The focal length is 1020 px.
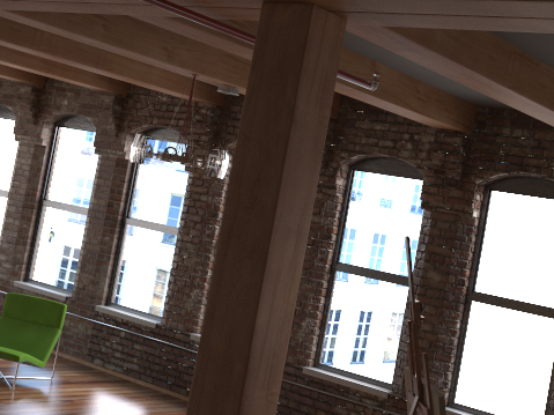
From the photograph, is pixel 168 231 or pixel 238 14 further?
pixel 168 231

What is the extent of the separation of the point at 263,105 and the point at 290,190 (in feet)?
1.32

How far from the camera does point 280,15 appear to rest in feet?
15.2

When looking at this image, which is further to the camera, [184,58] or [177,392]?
[177,392]

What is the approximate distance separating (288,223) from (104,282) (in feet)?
24.8

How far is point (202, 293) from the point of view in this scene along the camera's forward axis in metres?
11.0

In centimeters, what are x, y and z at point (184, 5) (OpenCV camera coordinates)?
(-47, -102, 514)

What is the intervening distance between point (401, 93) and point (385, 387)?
9.88 ft

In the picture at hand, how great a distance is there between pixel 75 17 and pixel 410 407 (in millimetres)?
4011

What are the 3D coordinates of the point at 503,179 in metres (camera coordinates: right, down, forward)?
(2.03, -0.25, 9.21)

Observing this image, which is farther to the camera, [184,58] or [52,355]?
[52,355]

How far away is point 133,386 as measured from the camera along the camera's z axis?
11042 millimetres

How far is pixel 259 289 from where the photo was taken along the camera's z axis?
14.8 feet

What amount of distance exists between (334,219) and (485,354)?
6.50 ft

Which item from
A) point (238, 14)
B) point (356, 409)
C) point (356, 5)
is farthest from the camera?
point (356, 409)

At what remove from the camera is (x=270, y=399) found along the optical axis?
470 cm

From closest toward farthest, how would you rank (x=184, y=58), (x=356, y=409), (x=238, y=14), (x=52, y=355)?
(x=238, y=14) → (x=184, y=58) → (x=356, y=409) → (x=52, y=355)

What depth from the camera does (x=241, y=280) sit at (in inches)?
181

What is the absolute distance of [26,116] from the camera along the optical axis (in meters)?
12.7

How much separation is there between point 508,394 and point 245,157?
5.19 m

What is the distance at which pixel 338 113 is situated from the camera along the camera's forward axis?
10081 mm

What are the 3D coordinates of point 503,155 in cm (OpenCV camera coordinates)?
(199, -46, 904)

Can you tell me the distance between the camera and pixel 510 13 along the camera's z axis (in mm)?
4048
